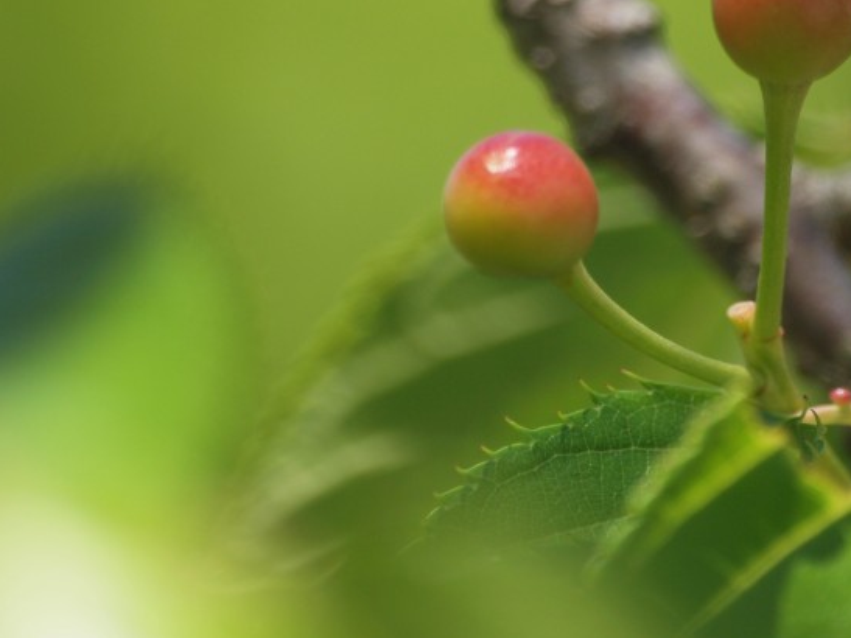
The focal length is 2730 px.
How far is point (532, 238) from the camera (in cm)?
13.8
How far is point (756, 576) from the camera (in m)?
0.14
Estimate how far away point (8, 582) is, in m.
0.09
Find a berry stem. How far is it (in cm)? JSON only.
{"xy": [777, 251], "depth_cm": 13.2}
